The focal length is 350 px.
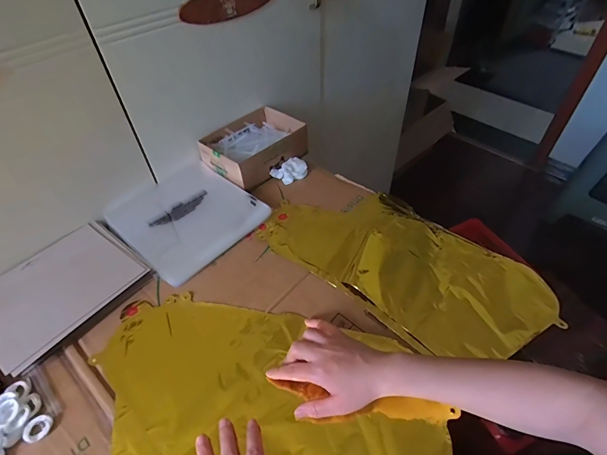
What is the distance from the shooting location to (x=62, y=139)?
24.41 inches

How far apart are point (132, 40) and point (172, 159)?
0.699ft

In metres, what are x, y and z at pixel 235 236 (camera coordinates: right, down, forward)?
(-0.113, 0.015, 0.592)

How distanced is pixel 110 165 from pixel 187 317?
1.156ft

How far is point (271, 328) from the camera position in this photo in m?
0.48

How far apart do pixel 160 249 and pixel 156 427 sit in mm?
264

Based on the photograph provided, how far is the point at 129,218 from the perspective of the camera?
0.62m

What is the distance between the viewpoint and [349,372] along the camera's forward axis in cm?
38.9

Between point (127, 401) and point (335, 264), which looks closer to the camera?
point (127, 401)

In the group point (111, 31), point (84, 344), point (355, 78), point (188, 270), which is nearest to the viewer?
point (84, 344)

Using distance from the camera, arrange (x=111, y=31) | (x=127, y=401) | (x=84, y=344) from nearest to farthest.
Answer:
(x=127, y=401) → (x=84, y=344) → (x=111, y=31)

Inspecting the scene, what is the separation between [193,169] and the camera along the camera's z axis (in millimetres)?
700

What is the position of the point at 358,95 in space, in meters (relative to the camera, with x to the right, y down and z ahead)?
(0.191, -0.454, 1.204)

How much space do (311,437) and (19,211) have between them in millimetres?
570

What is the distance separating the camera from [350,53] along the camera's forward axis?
113.0 centimetres

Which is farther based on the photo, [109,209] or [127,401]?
[109,209]

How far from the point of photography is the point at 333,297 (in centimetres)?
50.6

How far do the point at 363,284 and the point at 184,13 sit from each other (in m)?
0.51

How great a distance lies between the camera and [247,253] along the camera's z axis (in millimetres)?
574

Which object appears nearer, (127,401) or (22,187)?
(127,401)

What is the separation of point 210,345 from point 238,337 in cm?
3.7

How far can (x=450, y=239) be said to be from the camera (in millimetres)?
581

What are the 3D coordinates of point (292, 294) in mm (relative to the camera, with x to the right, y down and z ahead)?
(-16, 98, 511)
